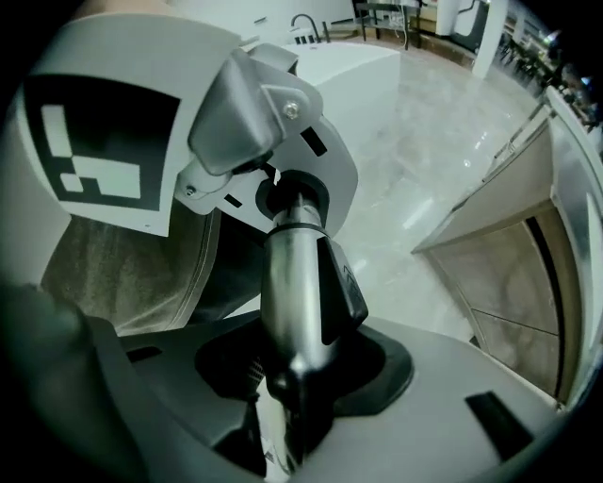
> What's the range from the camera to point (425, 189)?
Roughly 28.9 inches.
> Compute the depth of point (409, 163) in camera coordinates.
I'd estimate 30.9 inches.
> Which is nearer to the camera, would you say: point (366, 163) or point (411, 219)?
The nearer one is point (411, 219).
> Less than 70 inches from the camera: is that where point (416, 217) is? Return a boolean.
true
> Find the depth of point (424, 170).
29.3 inches or so.
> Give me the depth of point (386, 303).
Looks like 28.4 inches.
